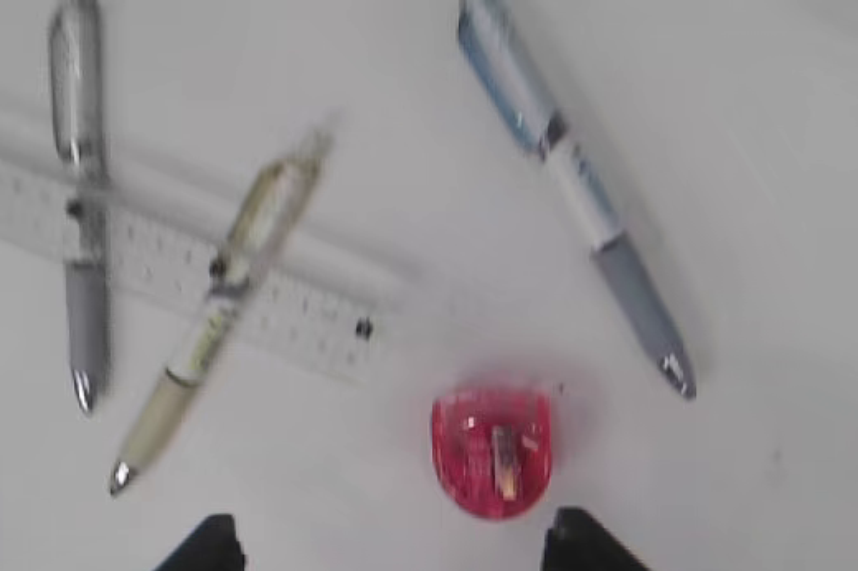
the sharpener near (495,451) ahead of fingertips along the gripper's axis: 5in
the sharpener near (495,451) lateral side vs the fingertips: right
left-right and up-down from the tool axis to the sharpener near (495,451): 1in to the right; 2in down
